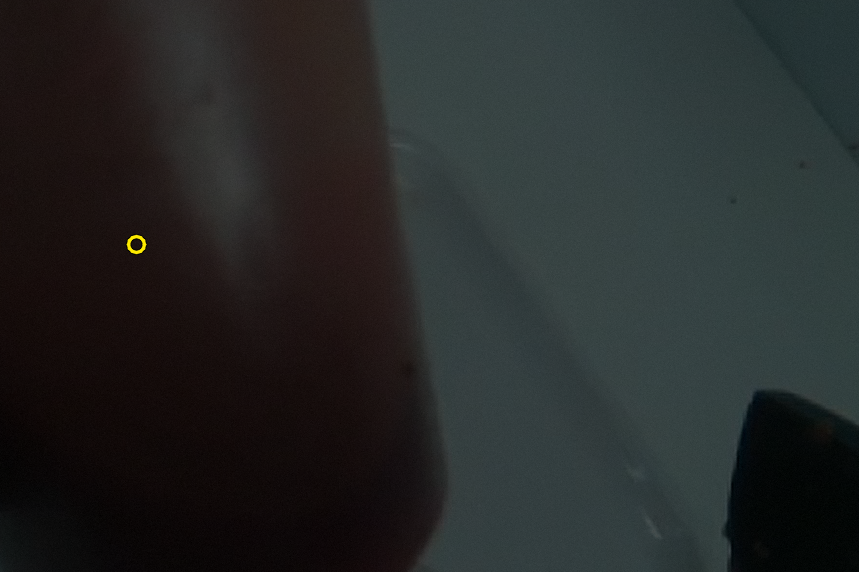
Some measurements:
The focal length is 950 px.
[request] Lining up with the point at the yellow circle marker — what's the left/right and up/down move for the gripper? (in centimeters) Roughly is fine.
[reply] 2 cm to the left, 4 cm up
